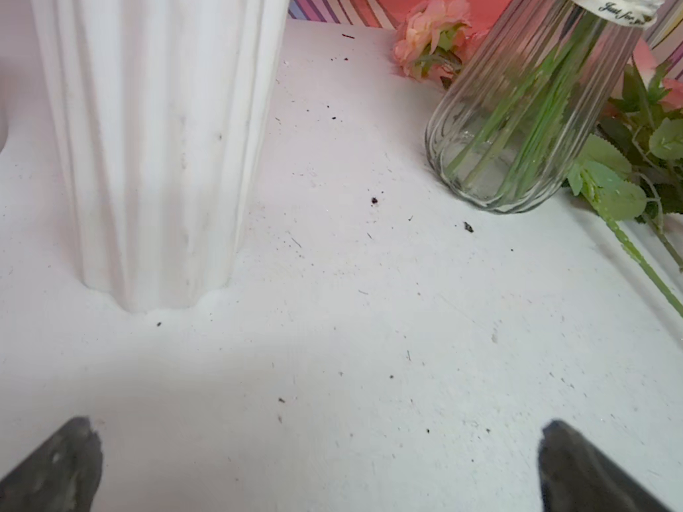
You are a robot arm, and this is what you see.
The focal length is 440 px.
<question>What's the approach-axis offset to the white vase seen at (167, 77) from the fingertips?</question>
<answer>6.7 cm</answer>
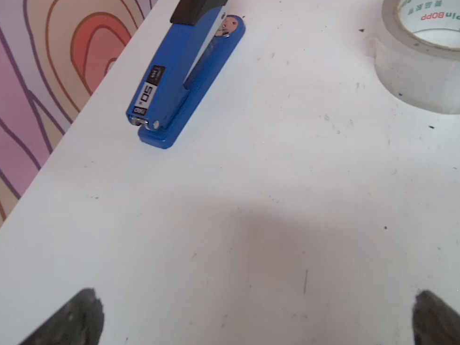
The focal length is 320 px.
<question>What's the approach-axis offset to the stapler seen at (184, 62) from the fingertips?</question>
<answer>18.7 cm</answer>
